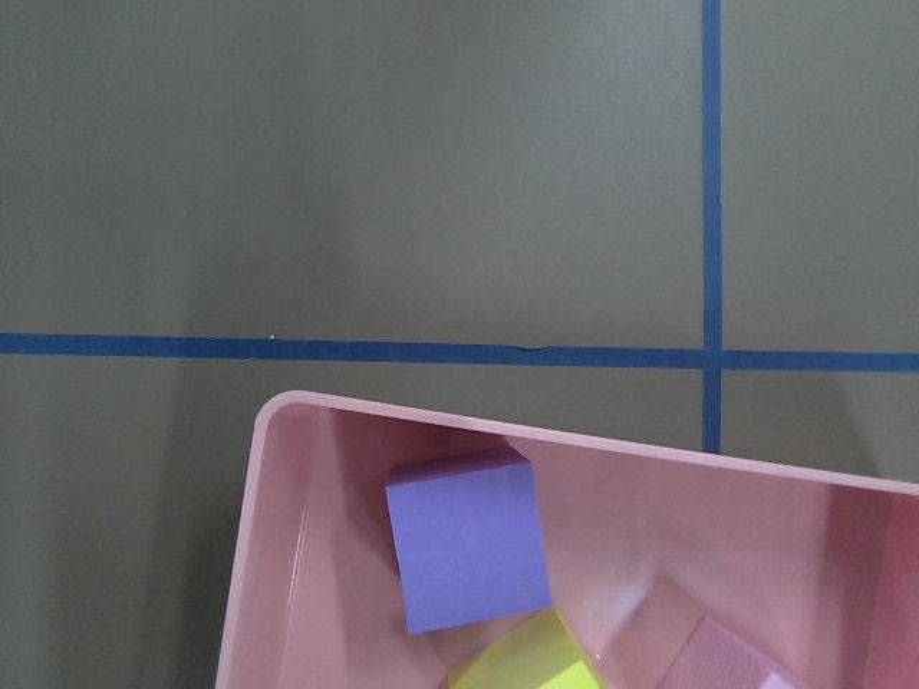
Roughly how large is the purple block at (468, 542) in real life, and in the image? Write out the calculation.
True size ≈ 6.9 cm
Opposite edges: (455, 458), (481, 618)
Size in pixels = √((481 − 455)² + (618 − 458)²) = 162 px
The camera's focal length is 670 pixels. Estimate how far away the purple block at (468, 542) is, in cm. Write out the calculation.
Distance from the camera = focal length × true size / size in pixels = 670 × 6.9 / 162 = 28.5 cm
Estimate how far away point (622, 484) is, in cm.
34.1
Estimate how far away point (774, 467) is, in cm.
24.7
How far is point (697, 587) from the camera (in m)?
0.34
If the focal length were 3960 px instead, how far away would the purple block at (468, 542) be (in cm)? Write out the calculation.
Distance from the camera = focal length × true size / size in pixels = 3960 × 6.9 / 162 = 168.7 cm
